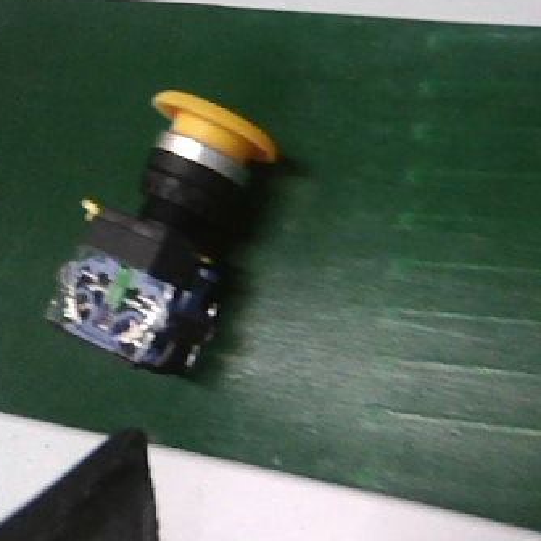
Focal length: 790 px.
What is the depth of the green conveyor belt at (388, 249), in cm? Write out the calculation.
Physical size ≈ 14.8 cm
Edge pixels: (374, 488), (403, 20)
Size in the image = √((403 − 374)² + (488 − 20)²) = 469 px
Depth = focal length × physical size ÷ size in the image = 790 × 14.8 ÷ 469 = 24.9 cm
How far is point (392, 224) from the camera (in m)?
0.243
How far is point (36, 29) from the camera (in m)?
0.293
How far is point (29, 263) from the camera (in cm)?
26.6
